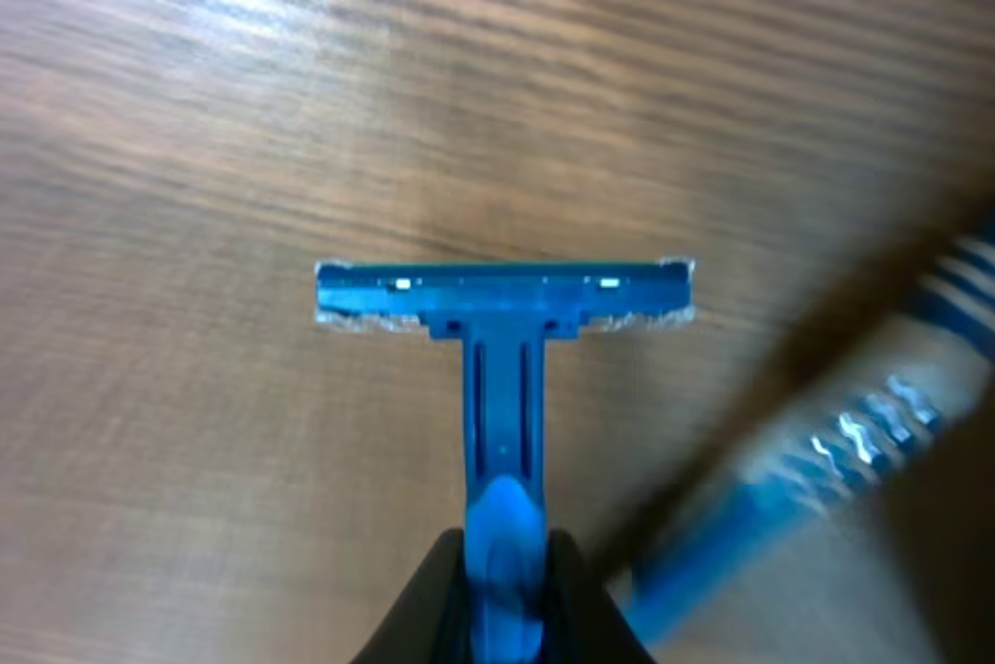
Give the vertical distance between the gripper's pointing direction and the blue razor seen at x=504, y=303 in the hand-mounted camera view. I need it in inches. Round it. Leave out the unit. Count down as positive. -> -2
